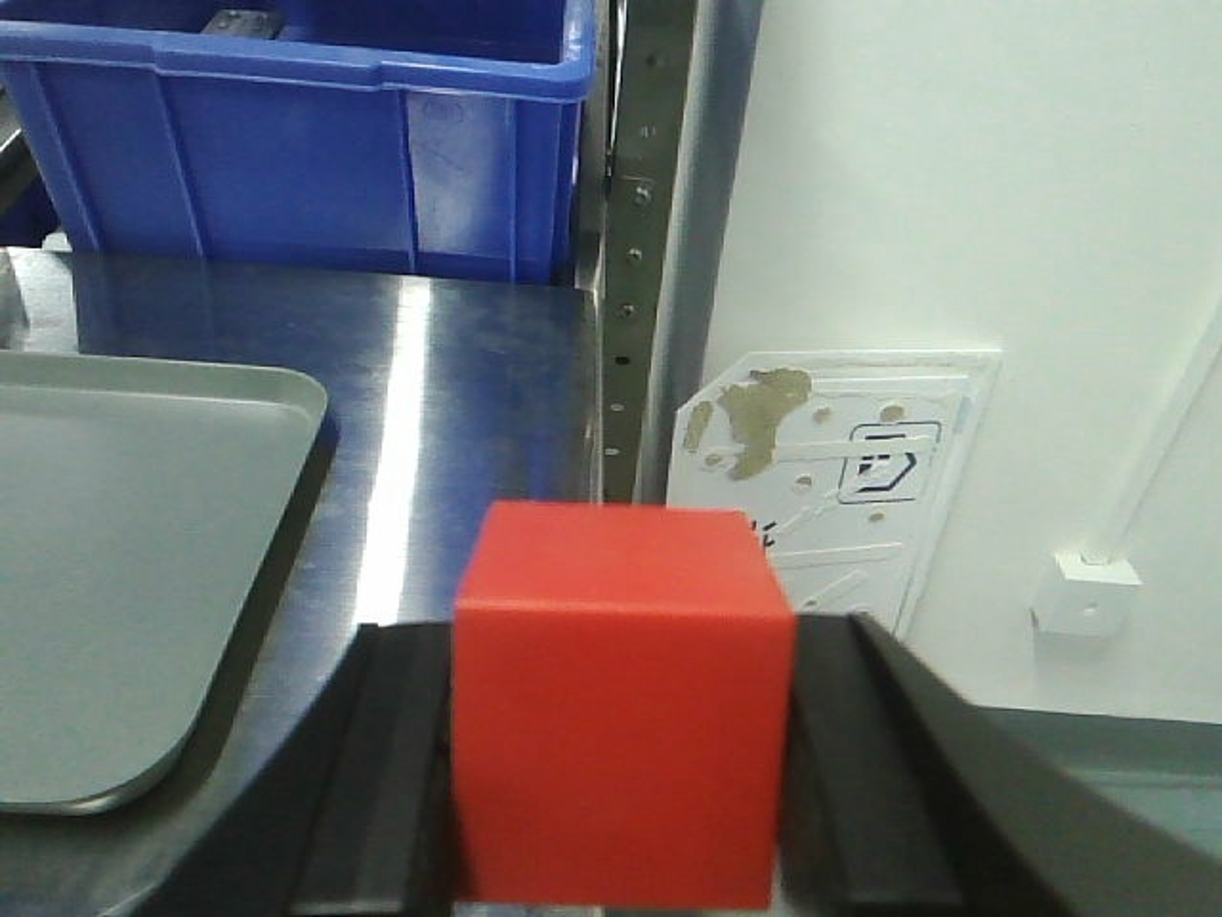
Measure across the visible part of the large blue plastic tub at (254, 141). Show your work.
True size ≈ 31.2 cm
Edge pixels: (31, 141), (575, 141)
Apparent size = 575 − 31 = 544 px
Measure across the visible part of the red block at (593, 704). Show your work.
True size ≈ 3.3 cm
Edge pixels: (453, 700), (785, 711)
Apparent size = √((785 − 453)² + (711 − 700)²) = 332 px
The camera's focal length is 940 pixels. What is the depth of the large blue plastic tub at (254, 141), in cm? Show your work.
Depth = focal length × true size ÷ apparent size = 940 × 31.2 ÷ 544 = 53.9 cm
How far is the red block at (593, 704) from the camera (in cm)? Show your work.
Depth = focal length × true size ÷ apparent size = 940 × 3.3 ÷ 332 = 9.3 cm
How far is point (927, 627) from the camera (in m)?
1.117
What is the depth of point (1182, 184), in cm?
78.5
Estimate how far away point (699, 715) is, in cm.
9.3
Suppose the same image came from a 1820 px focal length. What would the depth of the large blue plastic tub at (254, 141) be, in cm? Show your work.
Depth = focal length × true size ÷ apparent size = 1820 × 31.2 ÷ 544 = 104.4 cm
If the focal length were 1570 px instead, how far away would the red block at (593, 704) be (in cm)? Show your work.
Depth = focal length × true size ÷ apparent size = 1570 × 3.3 ÷ 332 = 15.6 cm
